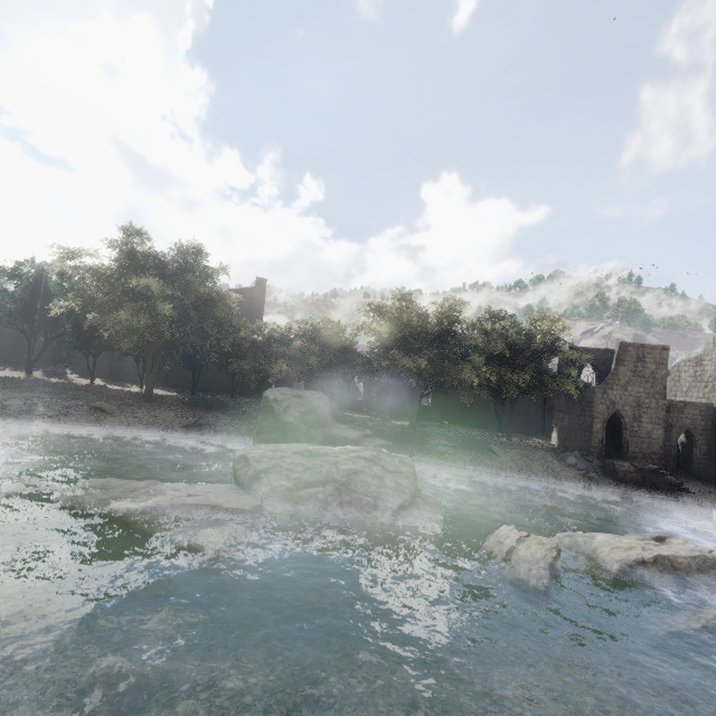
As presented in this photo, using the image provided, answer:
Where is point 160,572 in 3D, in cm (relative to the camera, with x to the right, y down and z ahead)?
(-518, 562, 938)

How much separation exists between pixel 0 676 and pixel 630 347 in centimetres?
3828

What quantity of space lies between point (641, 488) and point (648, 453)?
470cm

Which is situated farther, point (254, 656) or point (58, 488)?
point (58, 488)

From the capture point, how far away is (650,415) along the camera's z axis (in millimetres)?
29781

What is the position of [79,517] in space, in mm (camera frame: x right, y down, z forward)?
(-9501, 5448, 12234)

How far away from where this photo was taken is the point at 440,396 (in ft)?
143

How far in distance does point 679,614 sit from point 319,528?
37.5 feet

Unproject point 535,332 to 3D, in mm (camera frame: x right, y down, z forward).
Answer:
(15254, -2165, 30797)

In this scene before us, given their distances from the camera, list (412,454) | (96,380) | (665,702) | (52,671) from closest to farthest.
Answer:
(52,671) → (665,702) → (412,454) → (96,380)

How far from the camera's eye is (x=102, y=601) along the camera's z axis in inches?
346

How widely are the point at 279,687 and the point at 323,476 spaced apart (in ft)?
24.6

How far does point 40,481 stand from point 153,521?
5018 millimetres

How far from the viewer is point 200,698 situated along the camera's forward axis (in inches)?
258

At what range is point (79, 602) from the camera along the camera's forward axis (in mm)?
8391

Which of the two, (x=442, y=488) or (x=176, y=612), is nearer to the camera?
(x=176, y=612)

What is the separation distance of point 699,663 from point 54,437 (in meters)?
25.9

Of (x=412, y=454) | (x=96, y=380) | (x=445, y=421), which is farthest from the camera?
(x=445, y=421)

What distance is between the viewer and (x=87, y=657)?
7.14 metres

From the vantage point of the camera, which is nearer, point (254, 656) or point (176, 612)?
point (254, 656)

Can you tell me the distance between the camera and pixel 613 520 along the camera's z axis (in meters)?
20.5

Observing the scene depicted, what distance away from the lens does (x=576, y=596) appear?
38.8 ft

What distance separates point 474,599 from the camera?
11.3 metres
